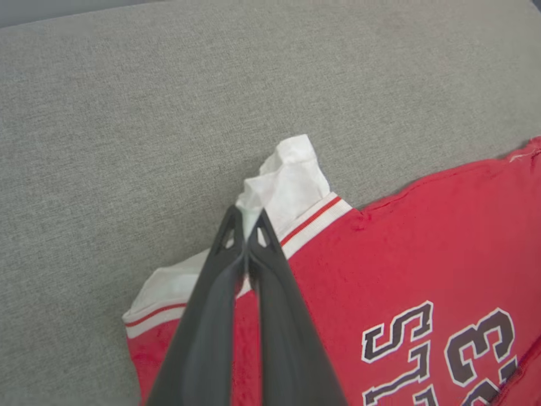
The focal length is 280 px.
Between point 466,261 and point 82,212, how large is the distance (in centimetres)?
30.3

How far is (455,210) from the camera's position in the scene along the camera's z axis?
258 millimetres

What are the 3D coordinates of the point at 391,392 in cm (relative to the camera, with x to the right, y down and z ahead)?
(8.6, 13.6, 20.7)

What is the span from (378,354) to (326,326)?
4.7 centimetres

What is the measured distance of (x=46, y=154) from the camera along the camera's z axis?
159 millimetres

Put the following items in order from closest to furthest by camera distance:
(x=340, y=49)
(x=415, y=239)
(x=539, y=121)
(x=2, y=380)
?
1. (x=2, y=380)
2. (x=415, y=239)
3. (x=340, y=49)
4. (x=539, y=121)

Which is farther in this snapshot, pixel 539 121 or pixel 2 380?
pixel 539 121

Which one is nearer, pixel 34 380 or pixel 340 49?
pixel 34 380

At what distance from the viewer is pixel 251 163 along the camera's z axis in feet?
0.671

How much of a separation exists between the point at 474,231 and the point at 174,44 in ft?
1.004

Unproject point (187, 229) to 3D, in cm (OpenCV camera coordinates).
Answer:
(-5.5, 1.8, 17.9)

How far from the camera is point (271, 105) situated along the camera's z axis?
0.223 metres

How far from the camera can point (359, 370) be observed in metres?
0.201

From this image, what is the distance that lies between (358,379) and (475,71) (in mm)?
346

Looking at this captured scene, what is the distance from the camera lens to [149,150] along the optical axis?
7.15 inches

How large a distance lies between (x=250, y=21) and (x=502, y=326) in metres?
0.354

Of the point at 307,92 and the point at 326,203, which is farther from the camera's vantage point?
the point at 307,92

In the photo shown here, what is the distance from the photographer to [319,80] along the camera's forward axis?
246 millimetres

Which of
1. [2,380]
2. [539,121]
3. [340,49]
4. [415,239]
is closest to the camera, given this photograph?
[2,380]

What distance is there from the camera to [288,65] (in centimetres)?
24.0

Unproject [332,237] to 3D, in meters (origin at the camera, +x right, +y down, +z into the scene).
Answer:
(0.045, 0.025, 0.210)

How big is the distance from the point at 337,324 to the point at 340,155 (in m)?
0.128

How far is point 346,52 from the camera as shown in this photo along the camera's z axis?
26.8 cm
